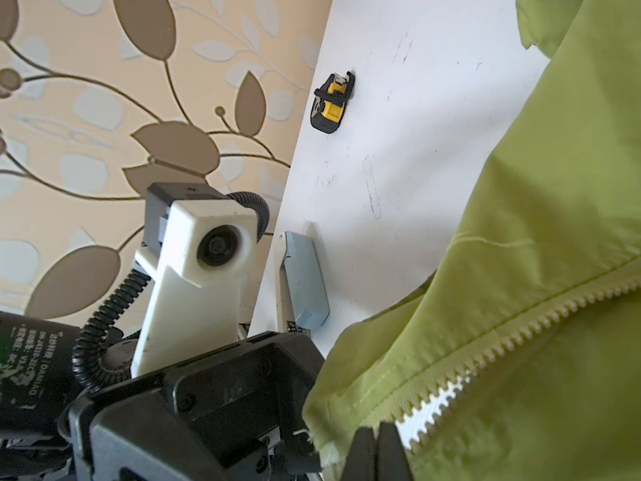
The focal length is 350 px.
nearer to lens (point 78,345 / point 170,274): point 170,274
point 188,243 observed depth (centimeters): 14.8
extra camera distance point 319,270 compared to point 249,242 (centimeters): 30.3
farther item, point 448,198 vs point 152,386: point 448,198
